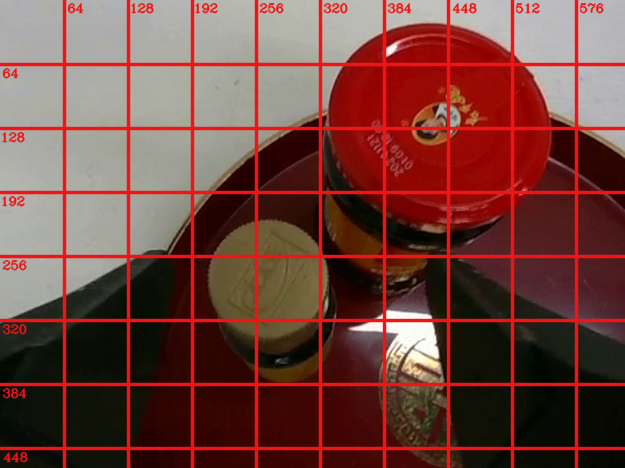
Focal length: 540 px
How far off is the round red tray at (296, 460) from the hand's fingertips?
14.4 cm
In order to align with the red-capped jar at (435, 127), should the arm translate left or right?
right
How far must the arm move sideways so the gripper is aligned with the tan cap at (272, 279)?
left by 0.5 cm
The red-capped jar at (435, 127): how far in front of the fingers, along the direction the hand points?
3.5 cm
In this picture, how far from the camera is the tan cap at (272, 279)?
12.4 cm
